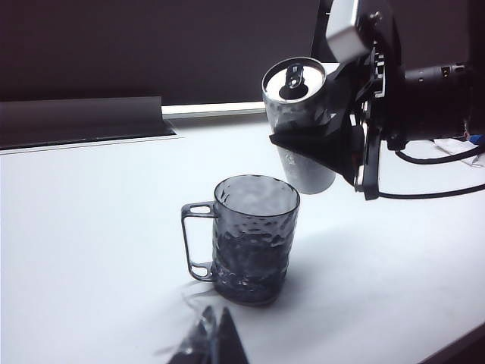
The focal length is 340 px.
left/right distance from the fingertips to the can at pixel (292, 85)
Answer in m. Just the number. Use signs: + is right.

+0.042

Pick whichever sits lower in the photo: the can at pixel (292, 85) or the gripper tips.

the gripper tips

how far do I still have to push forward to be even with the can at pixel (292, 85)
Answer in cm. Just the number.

21.5

